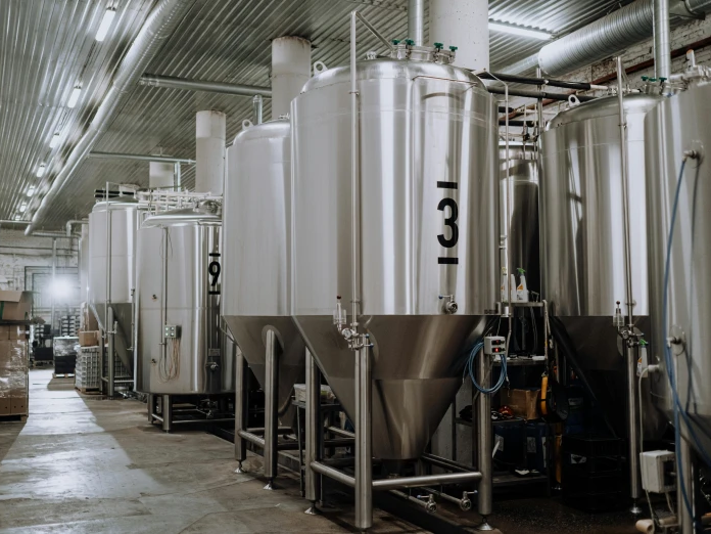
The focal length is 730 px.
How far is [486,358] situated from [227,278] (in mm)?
2801

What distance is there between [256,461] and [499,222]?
12.0 ft

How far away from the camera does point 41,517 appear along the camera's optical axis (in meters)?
4.94

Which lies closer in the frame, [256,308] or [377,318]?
[377,318]

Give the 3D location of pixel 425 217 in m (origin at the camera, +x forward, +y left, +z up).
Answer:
(4.25, -0.41, 0.29)

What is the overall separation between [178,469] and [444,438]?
2.56 meters

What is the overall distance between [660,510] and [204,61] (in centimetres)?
905

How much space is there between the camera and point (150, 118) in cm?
1404

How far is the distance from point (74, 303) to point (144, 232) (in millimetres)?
19999

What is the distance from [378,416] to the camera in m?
4.44

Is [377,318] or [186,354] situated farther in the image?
[186,354]

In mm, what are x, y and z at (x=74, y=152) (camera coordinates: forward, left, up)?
(14434, 5539, 2242)

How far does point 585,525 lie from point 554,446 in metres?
0.82

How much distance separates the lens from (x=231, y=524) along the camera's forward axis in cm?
477

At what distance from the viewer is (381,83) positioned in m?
4.34

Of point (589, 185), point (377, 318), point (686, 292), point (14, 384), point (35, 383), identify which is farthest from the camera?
point (35, 383)

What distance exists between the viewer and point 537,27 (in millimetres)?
10244

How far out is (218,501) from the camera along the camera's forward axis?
17.7 ft

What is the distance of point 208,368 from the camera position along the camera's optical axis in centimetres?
877

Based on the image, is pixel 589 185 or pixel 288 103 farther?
pixel 288 103

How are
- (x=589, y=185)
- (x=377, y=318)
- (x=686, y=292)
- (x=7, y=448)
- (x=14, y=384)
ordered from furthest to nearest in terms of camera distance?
(x=14, y=384) > (x=7, y=448) > (x=589, y=185) > (x=377, y=318) > (x=686, y=292)

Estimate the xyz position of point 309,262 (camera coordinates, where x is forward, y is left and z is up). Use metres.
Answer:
(4.54, 0.29, 0.03)

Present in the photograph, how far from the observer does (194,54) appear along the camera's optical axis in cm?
1097
